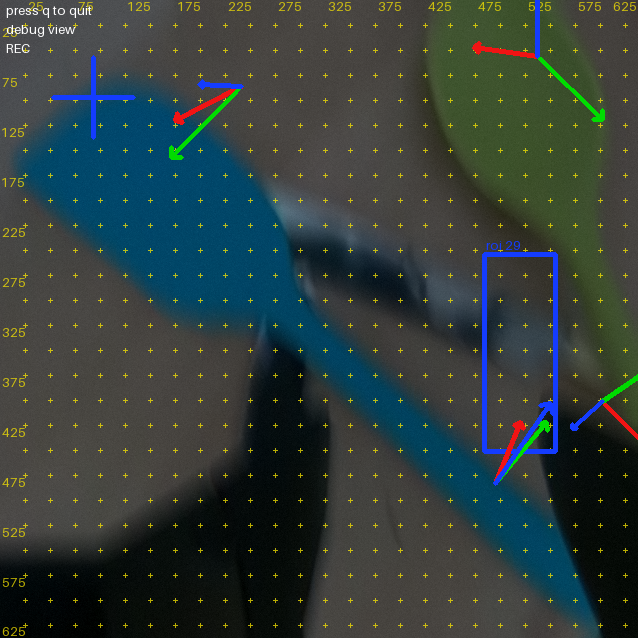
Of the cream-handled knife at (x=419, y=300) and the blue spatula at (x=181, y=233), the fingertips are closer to the cream-handled knife.
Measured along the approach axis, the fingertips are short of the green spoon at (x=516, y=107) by 0.063 metres.
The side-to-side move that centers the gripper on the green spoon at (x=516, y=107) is 0.026 metres to the right.
